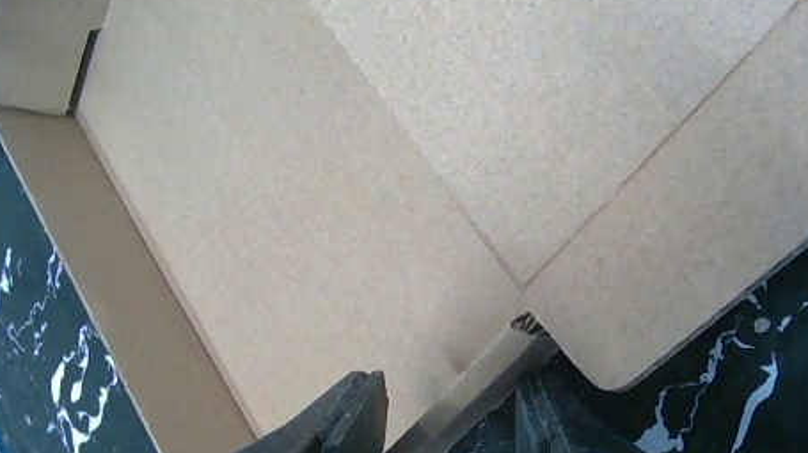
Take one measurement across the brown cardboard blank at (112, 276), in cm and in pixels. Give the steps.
Real span ≈ 2.5 cm
Opposite edges: (82, 294), (150, 256)
Span in the image = √((150 − 82)² + (294 − 256)²) = 78 px
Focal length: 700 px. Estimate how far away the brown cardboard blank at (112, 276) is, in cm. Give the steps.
Distance = focal length × real span ÷ span in the image = 700 × 2.5 ÷ 78 = 22.4 cm
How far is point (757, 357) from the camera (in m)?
0.127
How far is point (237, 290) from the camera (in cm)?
21.7
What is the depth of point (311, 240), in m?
0.192
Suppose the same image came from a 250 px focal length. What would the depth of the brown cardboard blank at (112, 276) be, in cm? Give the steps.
Distance = focal length × real span ÷ span in the image = 250 × 2.5 ÷ 78 = 8.0 cm
